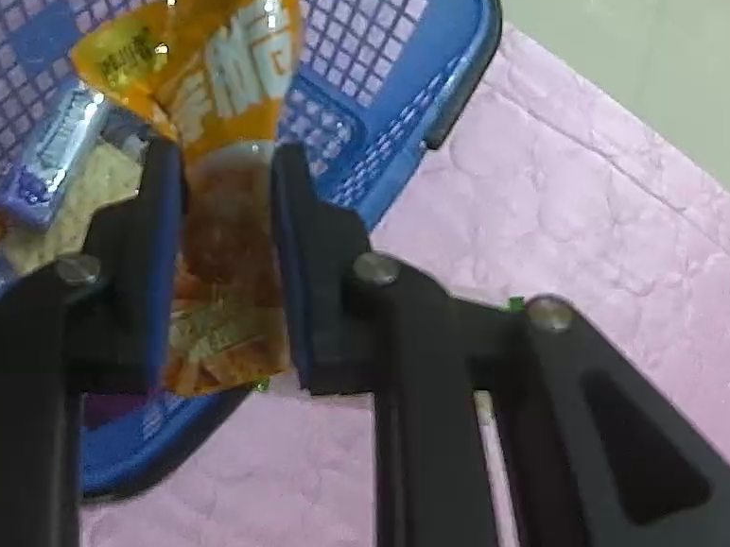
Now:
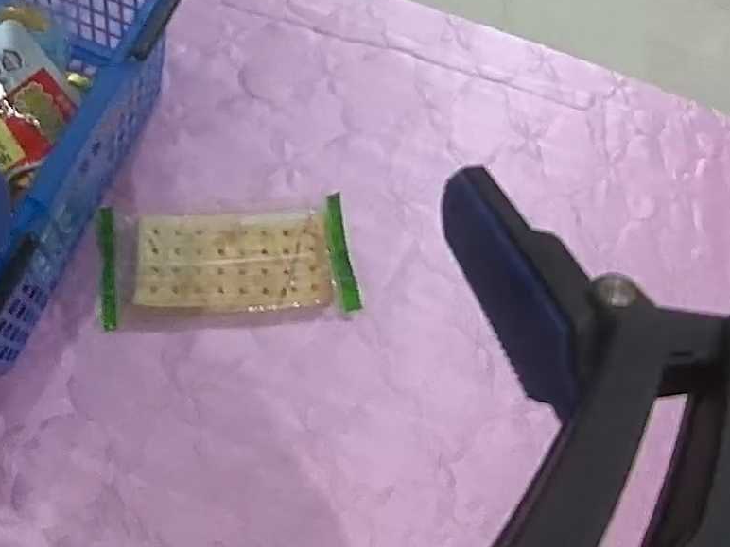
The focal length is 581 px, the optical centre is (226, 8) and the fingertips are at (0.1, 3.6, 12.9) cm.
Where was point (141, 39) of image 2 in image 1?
[438, 125]
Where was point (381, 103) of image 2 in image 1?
[572, 206]
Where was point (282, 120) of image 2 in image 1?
[480, 202]
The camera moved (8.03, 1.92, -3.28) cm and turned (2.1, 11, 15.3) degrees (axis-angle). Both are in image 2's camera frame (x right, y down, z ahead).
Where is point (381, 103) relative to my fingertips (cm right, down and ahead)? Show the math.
In image 1: (572, 206)
Lens distortion: too large to triangulate
Depth by eye ≈ 36.3 cm
Right of the camera ≈ 10.0 cm
Down from the camera ≈ 6.1 cm
From the fingertips = (right, down, depth) - fingertips = (10.0, 6.1, 36.3) - (0.1, 3.6, 12.9) = (9.9, 2.5, 23.4) cm
If I closed now, would that point be between the fingertips? no
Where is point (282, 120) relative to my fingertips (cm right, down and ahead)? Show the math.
In image 1: (480, 202)
Lens distortion: too large to triangulate
Depth by eye ≈ 35.3 cm
Right of the camera = (x - centre x) · depth / focal length = (282 - 226) · 35.3 / 581 = 3.4 cm
Down from the camera = (y - centre y) · depth / focal length = (120 - 8) · 35.3 / 581 = 6.8 cm
From the fingertips = (right, down, depth) - fingertips = (3.4, 6.8, 35.3) - (0.1, 3.6, 12.9) = (3.3, 3.2, 22.4) cm
If I closed now, would that point be between the fingertips? no
